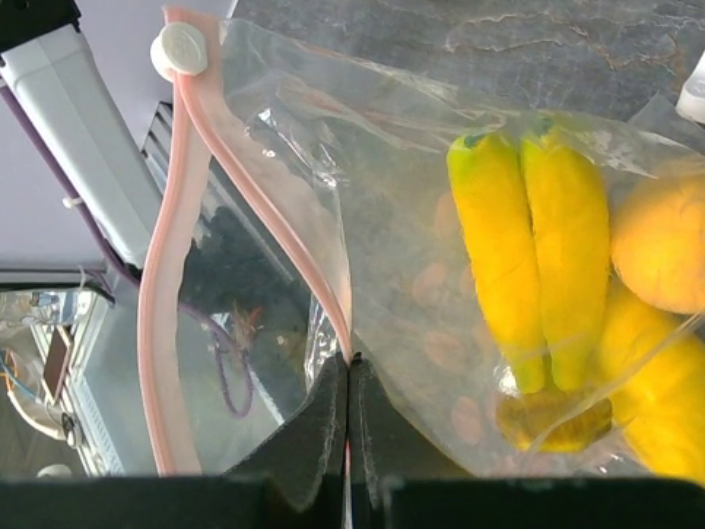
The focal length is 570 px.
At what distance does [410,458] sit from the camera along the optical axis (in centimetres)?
8.2

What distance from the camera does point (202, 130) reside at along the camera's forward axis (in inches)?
6.74

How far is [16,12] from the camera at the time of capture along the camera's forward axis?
0.334 m

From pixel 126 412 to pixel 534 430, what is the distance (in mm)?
703

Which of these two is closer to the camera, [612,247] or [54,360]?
[612,247]

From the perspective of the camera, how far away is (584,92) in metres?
0.380

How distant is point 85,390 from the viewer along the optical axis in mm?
920

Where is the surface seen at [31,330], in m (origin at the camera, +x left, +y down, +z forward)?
(0.671, 0.139, 1.186)

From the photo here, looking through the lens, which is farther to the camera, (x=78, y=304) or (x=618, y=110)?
(x=78, y=304)

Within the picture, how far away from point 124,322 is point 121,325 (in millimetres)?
12

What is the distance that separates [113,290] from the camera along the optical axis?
0.854m

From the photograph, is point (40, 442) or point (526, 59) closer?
point (526, 59)

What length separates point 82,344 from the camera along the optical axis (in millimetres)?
934

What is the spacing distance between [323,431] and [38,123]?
1.251ft

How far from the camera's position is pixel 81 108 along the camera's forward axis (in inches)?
15.69

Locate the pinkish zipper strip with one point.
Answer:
[161, 306]

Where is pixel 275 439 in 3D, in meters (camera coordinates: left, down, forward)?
(0.013, 0.028, 0.092)

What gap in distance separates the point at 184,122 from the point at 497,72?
313 millimetres
